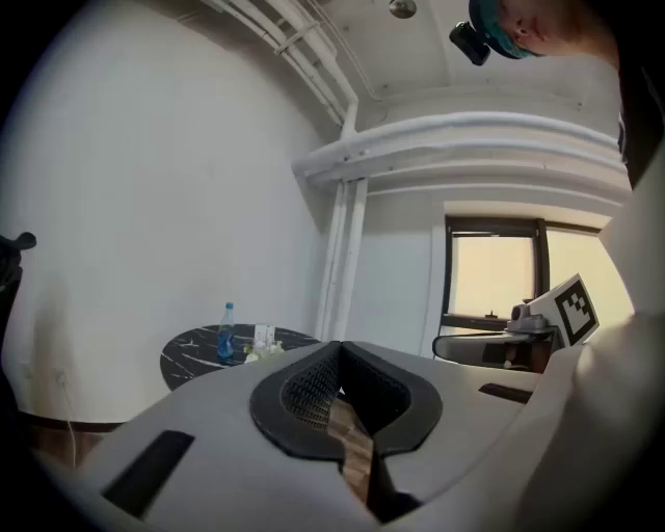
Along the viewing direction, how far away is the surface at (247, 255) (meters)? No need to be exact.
0.95
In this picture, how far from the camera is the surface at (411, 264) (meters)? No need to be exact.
1.05
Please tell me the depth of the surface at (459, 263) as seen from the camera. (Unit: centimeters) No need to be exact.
104
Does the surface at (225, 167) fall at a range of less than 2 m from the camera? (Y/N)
Y.
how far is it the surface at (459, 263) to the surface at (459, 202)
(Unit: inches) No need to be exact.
18
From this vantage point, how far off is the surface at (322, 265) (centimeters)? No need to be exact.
143
